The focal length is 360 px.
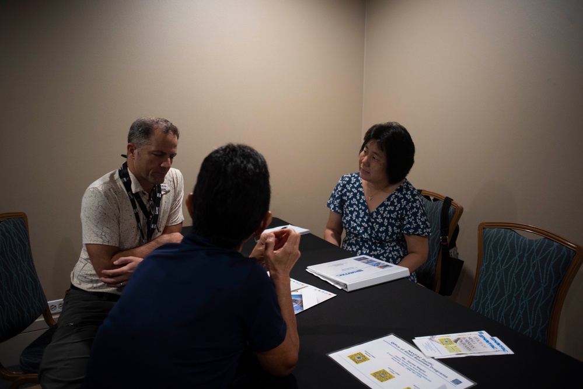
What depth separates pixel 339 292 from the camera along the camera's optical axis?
1453mm

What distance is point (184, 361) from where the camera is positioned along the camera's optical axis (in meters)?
0.80

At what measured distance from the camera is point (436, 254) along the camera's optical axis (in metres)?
2.32

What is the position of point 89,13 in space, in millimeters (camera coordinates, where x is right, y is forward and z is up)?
(-1397, 2473, 1252)

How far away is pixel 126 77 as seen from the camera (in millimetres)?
2627

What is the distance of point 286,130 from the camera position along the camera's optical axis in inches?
128

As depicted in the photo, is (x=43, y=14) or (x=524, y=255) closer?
(x=524, y=255)

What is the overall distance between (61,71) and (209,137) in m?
1.10

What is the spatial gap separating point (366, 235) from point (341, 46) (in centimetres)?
216

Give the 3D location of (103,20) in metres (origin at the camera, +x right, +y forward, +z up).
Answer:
(-1.33, 2.52, 1.23)

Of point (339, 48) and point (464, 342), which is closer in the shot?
point (464, 342)

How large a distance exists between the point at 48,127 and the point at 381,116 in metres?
2.71

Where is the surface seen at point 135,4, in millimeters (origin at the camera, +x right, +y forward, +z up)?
(-1136, 2596, 1382)

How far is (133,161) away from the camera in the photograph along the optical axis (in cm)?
170

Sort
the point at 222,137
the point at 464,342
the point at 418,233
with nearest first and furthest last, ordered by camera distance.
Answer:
the point at 464,342 < the point at 418,233 < the point at 222,137

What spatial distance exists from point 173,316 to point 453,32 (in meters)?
2.81

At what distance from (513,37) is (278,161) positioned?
77.2 inches

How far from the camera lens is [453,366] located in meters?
0.99

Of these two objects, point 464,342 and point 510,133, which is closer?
point 464,342

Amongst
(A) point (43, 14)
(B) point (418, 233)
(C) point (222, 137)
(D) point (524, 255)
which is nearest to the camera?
(D) point (524, 255)

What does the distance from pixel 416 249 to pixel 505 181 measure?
975mm

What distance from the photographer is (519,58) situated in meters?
2.27

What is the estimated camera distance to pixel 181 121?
283 cm
